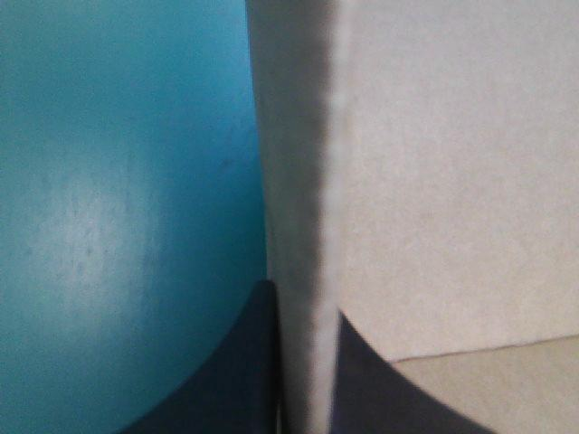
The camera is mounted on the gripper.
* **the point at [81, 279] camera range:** 0.27 m
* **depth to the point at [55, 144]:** 0.26 m
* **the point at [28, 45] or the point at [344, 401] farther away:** the point at [28, 45]
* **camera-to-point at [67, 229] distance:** 0.26 m
